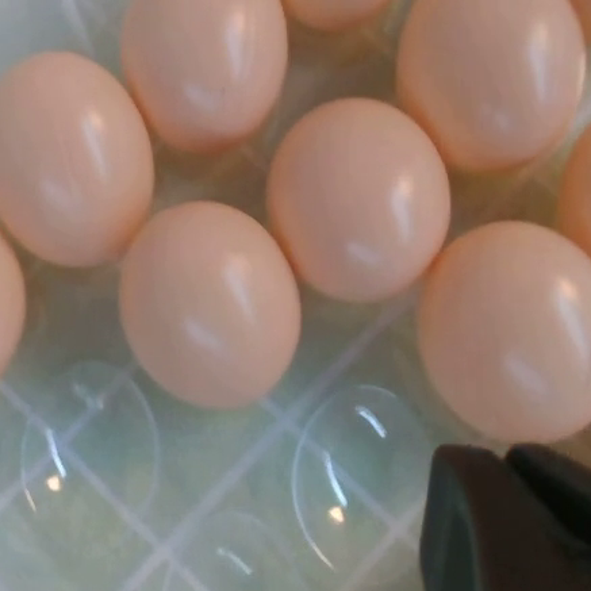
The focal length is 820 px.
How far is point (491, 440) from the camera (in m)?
0.207
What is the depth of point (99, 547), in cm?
21.7
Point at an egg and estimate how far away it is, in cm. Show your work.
Pixel: (210, 302)
Opposite edges: (210, 202), (210, 407)
Span in the image = 407 - 202 = 205 px
Physical span ~ 4.7 cm
Depth = focal length * physical span / span in the image = 820 * 4.7 / 205 = 18.8 cm
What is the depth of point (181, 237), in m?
0.182
